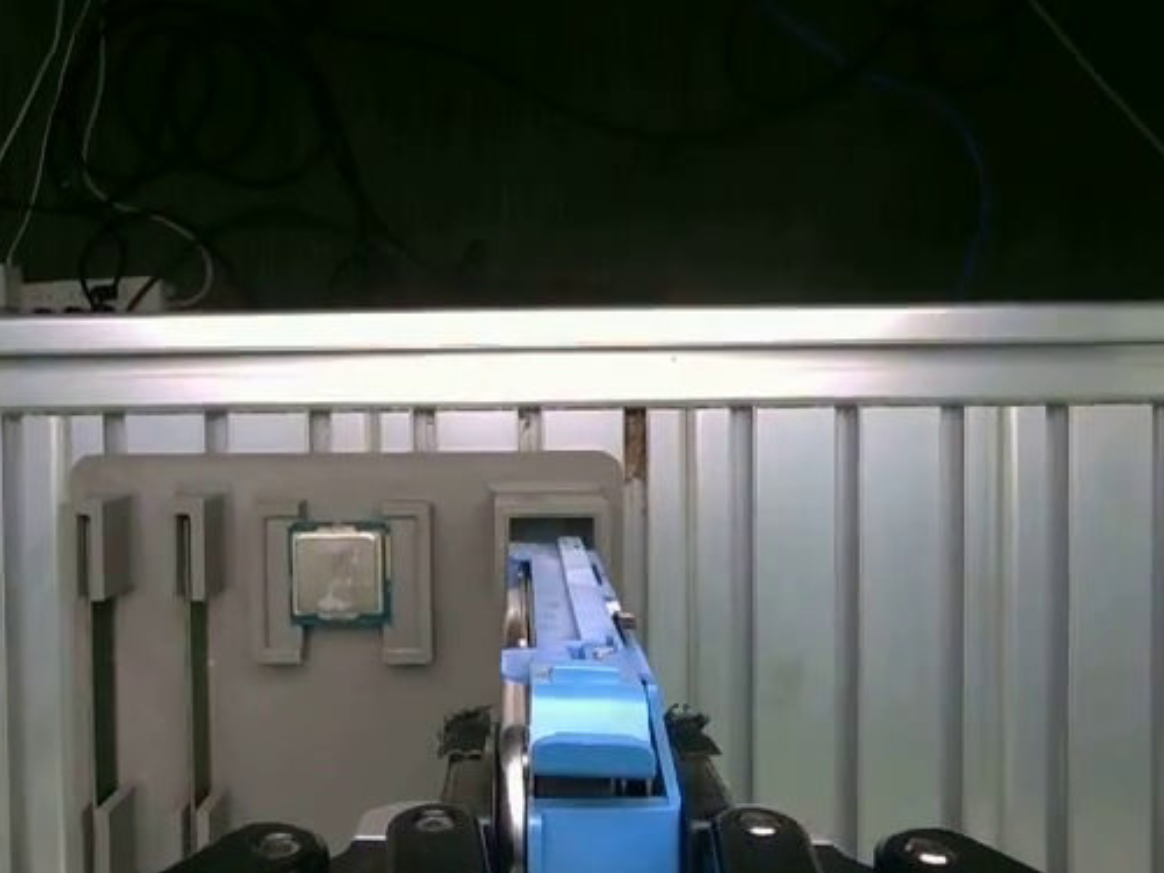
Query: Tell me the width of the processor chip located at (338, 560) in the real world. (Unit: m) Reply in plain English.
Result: To fit around the processor chip located at (338, 560), the fingers should spread 0.035 m.
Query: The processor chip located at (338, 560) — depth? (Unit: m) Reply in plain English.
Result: Relative to the camera, the processor chip located at (338, 560) sits at a depth of 0.329 m.
